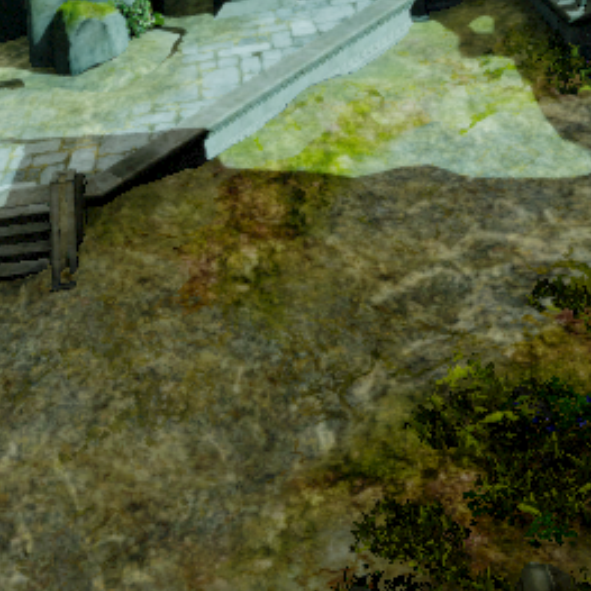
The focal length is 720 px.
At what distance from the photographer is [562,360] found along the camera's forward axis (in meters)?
11.0

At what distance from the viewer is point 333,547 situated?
8.90m

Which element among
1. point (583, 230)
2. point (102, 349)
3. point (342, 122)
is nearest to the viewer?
point (102, 349)

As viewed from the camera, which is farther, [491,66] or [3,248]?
[491,66]

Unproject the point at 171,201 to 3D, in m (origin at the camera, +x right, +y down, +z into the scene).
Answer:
(-2.51, -1.90, 14.09)

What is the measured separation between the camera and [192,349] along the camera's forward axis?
38.5 feet

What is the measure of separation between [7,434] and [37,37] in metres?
11.8

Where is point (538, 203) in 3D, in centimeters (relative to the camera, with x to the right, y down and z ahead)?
(432, -174, 1426)

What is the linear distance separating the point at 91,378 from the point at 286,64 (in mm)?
9309

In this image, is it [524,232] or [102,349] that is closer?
[102,349]

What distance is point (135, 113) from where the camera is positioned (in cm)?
1577

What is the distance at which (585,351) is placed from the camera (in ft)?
36.3

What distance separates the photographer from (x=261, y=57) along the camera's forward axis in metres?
17.3

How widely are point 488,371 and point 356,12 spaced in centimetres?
1237

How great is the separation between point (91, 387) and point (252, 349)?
106 inches

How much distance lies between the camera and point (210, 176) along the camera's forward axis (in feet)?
49.1

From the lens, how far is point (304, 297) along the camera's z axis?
41.7ft

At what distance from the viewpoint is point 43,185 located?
13.7 metres

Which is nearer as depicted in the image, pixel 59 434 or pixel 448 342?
pixel 59 434

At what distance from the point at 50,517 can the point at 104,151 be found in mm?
7947

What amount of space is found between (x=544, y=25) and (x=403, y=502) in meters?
13.9

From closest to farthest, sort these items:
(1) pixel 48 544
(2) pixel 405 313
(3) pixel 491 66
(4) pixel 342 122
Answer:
(1) pixel 48 544
(2) pixel 405 313
(4) pixel 342 122
(3) pixel 491 66

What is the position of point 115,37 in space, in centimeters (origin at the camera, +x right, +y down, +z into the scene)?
(-463, -667, 1767)
